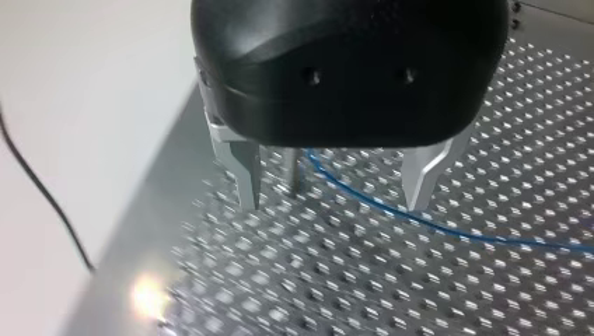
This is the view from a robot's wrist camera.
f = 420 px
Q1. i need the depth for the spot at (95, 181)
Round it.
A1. 33 centimeters

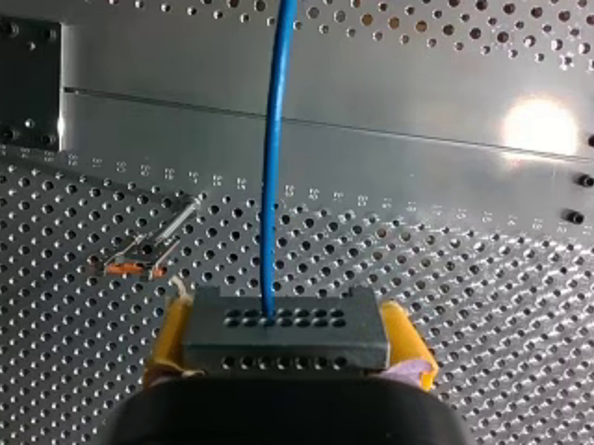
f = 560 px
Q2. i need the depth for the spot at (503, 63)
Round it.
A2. 43 centimeters

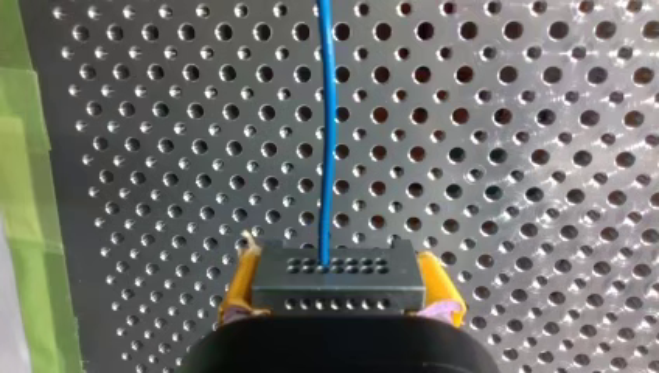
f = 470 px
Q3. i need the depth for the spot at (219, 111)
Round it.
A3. 25 centimeters

